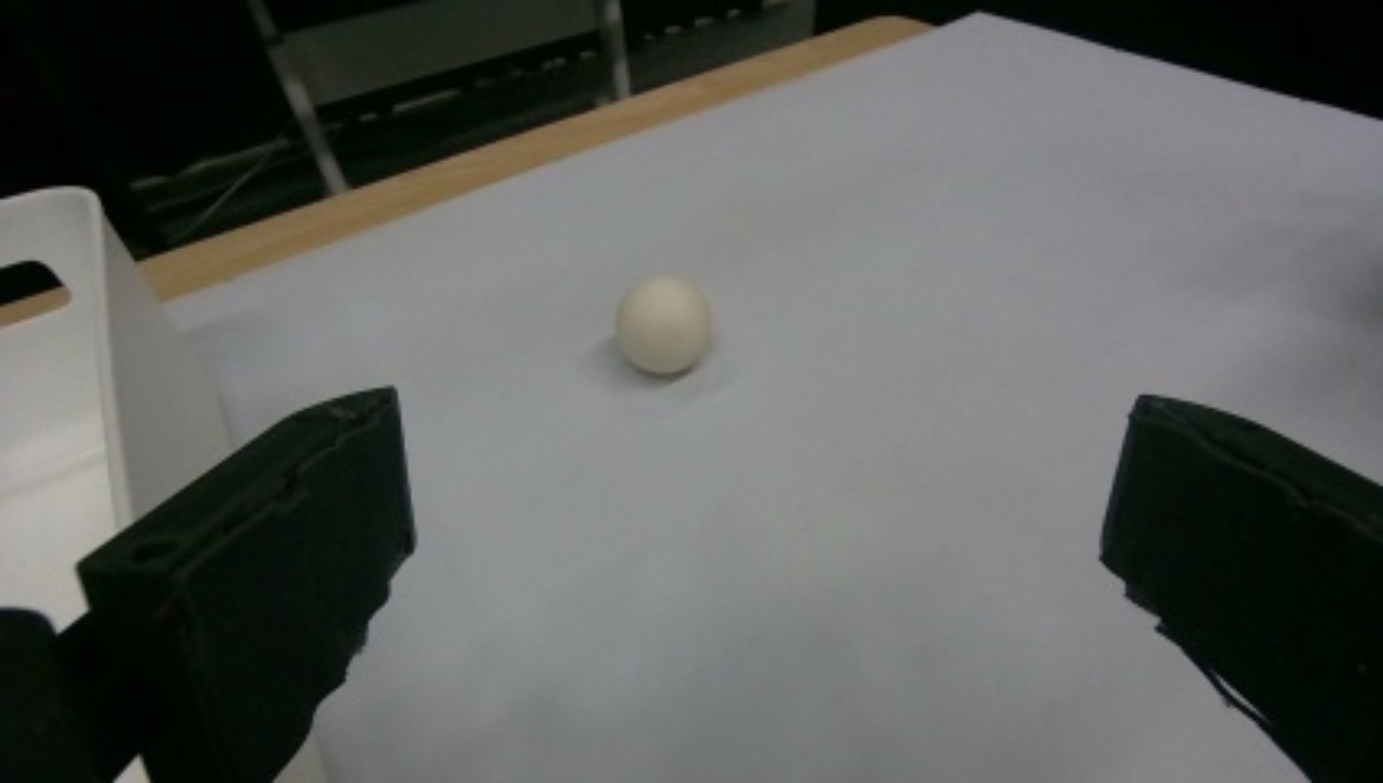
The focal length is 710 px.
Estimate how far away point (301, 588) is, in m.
0.07
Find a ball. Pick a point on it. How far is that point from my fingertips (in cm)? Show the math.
Where the fingertips would meet: pixel (755, 432), depth ~ 11.2 cm
Ball: pixel (663, 324), depth ~ 27.5 cm
Forward = object depth - fingertip depth = 27.5 - 11.2 = 16.3 cm
Right of the fingertips ~ -2.0 cm
Down from the fingertips ~ -3.2 cm
Total distance = sqrt(forward**2 + right**2 + down**2) = sqrt(16.3**2 + (-2.0)**2 + (-3.2)**2) = 16.7 cm
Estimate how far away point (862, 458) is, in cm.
26.1
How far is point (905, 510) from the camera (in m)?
0.24
